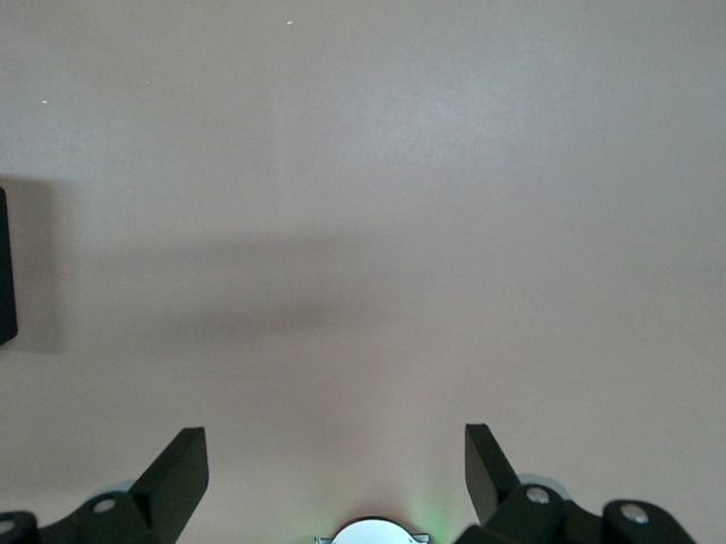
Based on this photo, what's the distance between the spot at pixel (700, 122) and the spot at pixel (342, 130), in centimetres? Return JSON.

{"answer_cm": 46.8}

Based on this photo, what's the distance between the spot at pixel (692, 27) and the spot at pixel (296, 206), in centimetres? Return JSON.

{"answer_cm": 54.7}

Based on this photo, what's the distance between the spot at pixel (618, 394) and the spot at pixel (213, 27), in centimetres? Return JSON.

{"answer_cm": 76.1}

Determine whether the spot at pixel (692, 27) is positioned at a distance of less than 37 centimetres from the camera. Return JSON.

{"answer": false}

